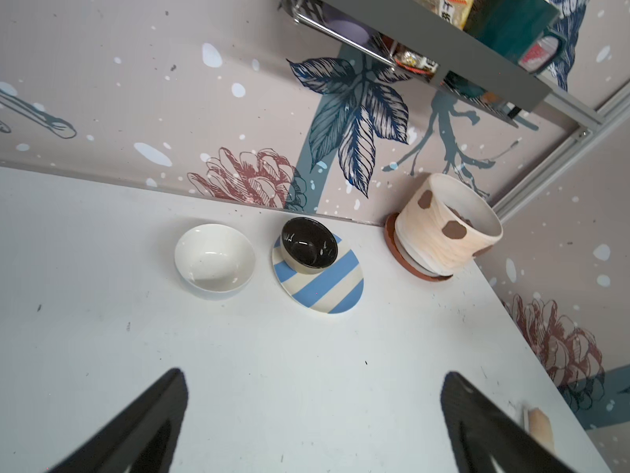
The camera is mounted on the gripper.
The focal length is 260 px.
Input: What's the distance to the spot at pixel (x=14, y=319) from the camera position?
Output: 12 inches.
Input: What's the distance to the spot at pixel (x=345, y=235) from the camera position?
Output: 26 inches.
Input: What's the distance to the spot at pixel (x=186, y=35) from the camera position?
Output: 15 inches.
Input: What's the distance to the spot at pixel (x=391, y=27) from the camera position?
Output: 11 inches.
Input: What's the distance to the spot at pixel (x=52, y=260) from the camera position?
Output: 14 inches.
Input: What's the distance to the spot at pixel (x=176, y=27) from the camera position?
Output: 15 inches.
